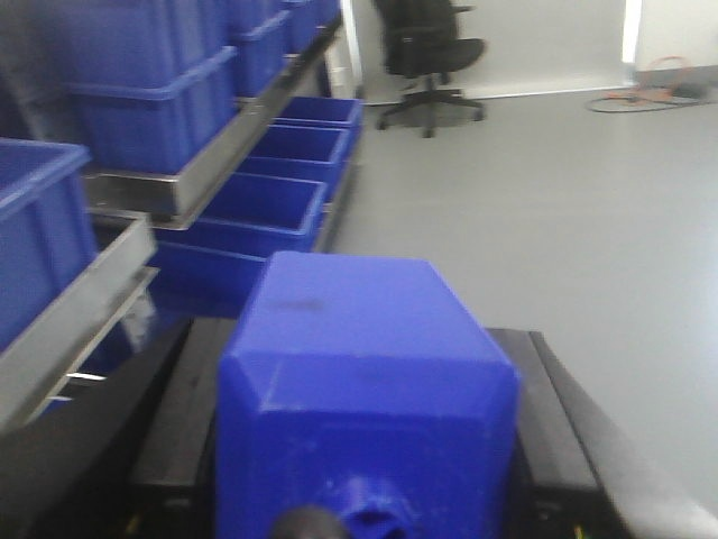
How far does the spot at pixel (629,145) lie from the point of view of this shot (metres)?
2.603 metres
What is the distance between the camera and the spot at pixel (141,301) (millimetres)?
1024 millimetres
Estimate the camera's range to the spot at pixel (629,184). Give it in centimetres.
227.6 centimetres
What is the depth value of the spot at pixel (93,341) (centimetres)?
71.0 centimetres
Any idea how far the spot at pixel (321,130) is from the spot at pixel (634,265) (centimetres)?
121.5 centimetres
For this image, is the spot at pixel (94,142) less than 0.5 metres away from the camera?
no
